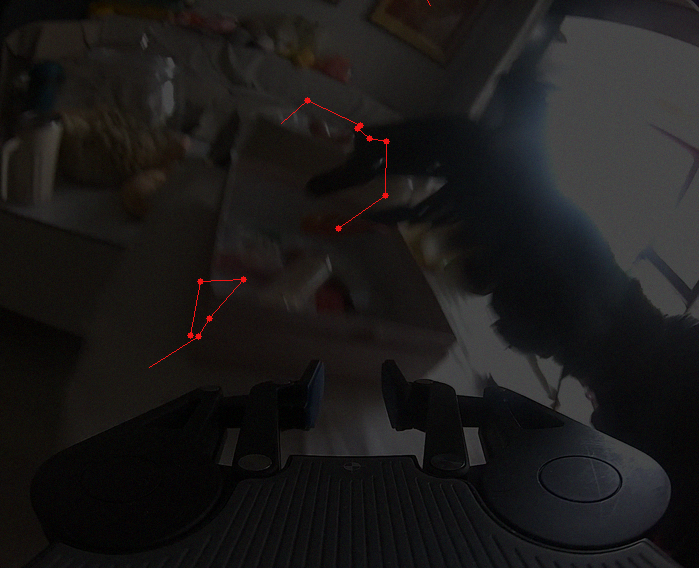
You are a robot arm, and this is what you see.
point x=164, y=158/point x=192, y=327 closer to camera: Point x=192, y=327
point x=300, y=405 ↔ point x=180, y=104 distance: 658 mm
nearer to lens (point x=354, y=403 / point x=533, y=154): Point x=533, y=154
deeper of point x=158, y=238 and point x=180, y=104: Point x=180, y=104
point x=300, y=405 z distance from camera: 98 mm
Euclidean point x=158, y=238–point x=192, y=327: 110 mm
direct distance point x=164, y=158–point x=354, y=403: 555 mm
